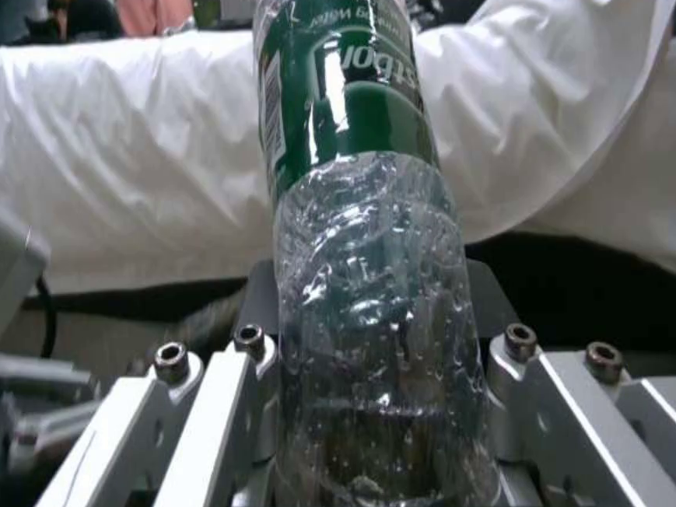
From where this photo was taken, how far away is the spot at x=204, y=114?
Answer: About 523 mm.
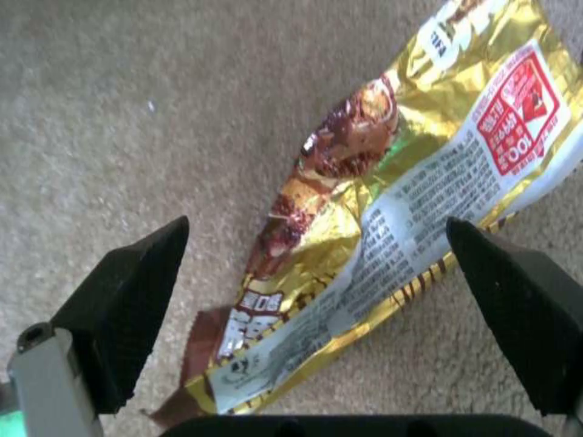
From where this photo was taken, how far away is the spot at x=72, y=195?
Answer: About 166 mm.
